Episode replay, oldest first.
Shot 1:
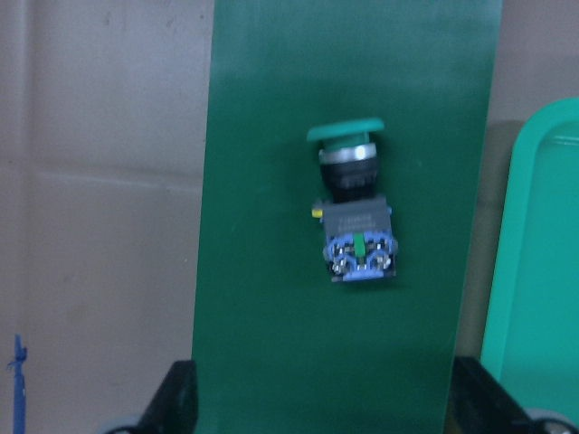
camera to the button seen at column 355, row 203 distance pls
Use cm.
22

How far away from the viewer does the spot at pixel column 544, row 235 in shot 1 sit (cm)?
29

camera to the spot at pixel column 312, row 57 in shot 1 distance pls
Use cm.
22

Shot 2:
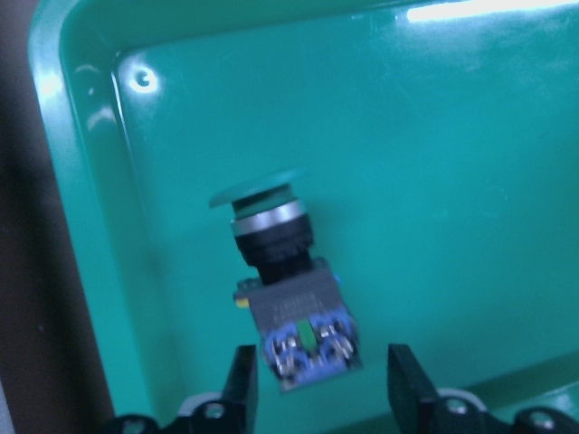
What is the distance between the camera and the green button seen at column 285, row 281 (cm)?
17

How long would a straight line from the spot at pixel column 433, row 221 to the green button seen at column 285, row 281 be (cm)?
9

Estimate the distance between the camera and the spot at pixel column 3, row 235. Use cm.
18

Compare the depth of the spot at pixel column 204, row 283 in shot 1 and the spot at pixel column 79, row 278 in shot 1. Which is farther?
spot at pixel column 79, row 278 in shot 1

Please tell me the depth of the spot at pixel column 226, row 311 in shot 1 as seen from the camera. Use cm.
24

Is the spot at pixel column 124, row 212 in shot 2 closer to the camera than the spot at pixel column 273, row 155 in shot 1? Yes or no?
Yes

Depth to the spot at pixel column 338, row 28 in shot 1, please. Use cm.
22

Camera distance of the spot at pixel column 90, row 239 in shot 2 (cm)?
17

